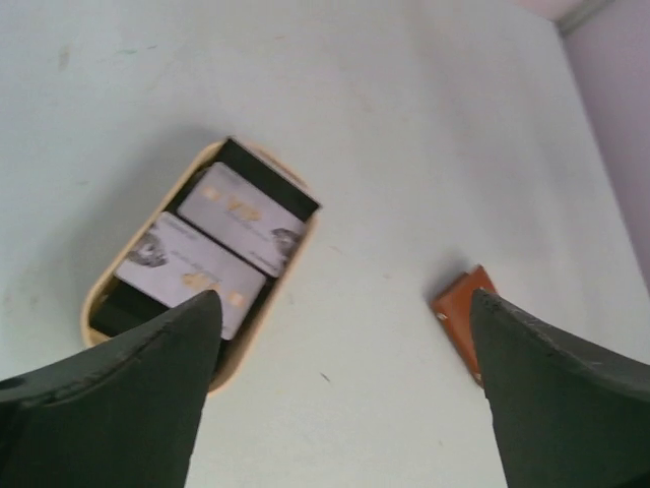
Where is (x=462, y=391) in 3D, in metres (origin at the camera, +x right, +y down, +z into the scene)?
(0.137, 0.147, 0.426)

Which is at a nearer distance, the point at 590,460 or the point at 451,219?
the point at 590,460

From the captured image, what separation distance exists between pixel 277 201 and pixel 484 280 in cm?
24.0

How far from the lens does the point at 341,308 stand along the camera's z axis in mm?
388

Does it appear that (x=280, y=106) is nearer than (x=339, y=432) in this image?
No

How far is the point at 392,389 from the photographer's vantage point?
388mm

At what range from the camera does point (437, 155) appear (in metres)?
0.513

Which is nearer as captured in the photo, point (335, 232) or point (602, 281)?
point (335, 232)

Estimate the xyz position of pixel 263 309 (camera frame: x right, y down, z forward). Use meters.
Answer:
(-0.043, 0.047, 0.315)

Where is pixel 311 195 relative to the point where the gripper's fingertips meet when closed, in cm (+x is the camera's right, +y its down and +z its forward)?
(-1.7, -5.5, 18.8)

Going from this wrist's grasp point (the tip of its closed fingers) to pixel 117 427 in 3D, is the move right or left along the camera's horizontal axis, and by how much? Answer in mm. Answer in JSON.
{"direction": "left", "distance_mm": 46}

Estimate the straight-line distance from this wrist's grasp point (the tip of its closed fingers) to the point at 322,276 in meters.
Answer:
0.239

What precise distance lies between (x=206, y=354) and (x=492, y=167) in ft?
1.685

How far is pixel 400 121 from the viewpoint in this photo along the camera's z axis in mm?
498

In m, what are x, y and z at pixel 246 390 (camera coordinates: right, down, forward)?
(-0.058, 0.109, 0.328)

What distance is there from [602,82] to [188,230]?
822 millimetres

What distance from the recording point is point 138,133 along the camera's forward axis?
1.137 feet

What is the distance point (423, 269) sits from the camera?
449 millimetres

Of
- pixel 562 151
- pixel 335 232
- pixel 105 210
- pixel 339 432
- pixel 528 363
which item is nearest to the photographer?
pixel 528 363

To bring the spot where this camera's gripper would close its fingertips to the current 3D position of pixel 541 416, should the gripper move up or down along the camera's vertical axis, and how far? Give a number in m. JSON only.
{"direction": "down", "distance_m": 0.019}

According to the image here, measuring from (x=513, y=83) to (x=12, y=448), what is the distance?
0.728 meters

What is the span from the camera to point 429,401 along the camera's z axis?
1.325 feet

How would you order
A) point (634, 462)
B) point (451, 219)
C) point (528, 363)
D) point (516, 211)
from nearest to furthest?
point (634, 462) < point (528, 363) < point (451, 219) < point (516, 211)

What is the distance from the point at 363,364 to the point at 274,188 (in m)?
0.170

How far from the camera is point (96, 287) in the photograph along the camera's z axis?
26.7 cm

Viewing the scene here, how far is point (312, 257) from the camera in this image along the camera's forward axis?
38.9 centimetres

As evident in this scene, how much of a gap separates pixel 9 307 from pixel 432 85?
49.0 centimetres
